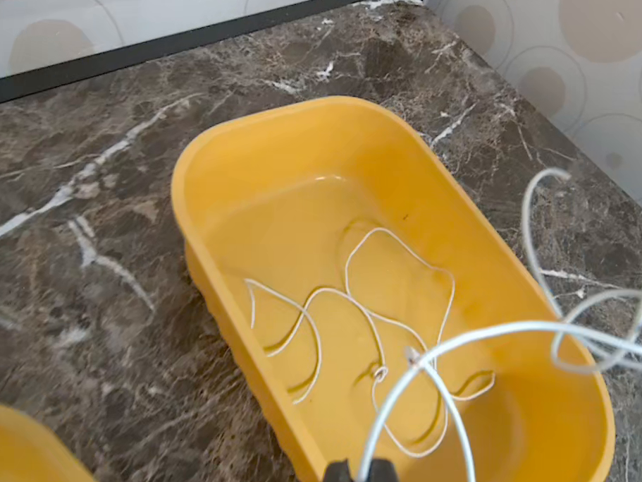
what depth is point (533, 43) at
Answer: 52.5 cm
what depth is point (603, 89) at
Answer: 49.4 cm
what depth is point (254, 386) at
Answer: 24.0 cm
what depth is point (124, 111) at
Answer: 32.9 cm
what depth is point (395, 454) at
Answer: 26.1 cm
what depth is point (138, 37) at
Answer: 38.9 cm
